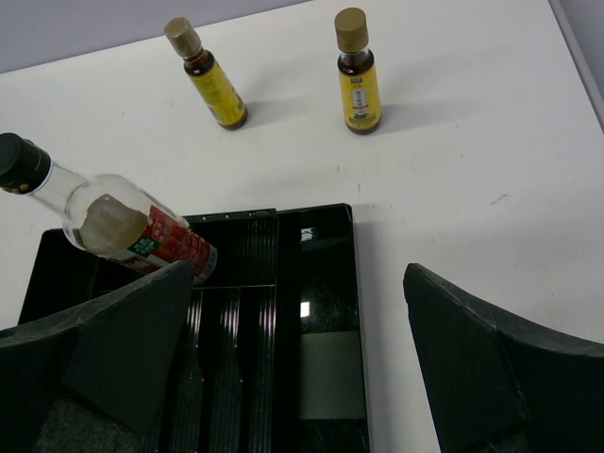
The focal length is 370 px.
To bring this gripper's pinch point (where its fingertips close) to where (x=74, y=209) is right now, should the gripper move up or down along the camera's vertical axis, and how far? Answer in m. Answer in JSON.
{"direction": "up", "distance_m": 0.029}

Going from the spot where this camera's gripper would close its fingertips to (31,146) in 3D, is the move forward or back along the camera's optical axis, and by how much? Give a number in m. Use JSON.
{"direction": "forward", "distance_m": 0.066}

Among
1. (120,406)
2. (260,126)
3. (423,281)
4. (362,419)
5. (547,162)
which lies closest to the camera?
(120,406)

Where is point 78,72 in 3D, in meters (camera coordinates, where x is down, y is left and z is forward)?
(-0.250, 0.379, 0.602)

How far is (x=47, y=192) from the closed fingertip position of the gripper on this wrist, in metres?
0.177

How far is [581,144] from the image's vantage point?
39.7 cm

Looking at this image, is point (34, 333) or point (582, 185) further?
point (582, 185)

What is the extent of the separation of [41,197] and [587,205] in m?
0.471

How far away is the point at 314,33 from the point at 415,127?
8.46 inches

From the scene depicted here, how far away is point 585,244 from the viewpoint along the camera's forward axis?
36.1 centimetres

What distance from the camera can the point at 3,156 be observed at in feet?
0.679

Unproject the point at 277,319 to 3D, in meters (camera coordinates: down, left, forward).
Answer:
(0.090, 0.030, 0.352)

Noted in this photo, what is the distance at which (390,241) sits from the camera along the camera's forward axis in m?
0.403

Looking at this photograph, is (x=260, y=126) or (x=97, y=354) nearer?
(x=97, y=354)

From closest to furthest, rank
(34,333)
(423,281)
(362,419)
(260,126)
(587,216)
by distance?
(34,333)
(423,281)
(362,419)
(587,216)
(260,126)

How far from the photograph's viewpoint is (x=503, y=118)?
0.426 m

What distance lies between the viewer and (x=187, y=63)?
0.401 metres

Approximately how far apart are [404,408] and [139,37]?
648mm

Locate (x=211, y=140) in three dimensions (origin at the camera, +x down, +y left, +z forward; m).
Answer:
(-0.113, 0.132, 0.499)

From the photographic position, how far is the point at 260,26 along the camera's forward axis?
554 millimetres

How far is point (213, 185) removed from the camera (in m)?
0.473

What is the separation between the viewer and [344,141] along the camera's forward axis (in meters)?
0.458

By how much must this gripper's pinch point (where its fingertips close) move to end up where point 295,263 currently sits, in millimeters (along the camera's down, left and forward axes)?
(24, 10, 255)

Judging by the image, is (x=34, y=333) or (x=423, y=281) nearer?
(x=34, y=333)

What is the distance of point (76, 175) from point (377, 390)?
31.2cm

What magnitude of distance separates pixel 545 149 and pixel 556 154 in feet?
0.037

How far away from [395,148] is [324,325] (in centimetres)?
22.0
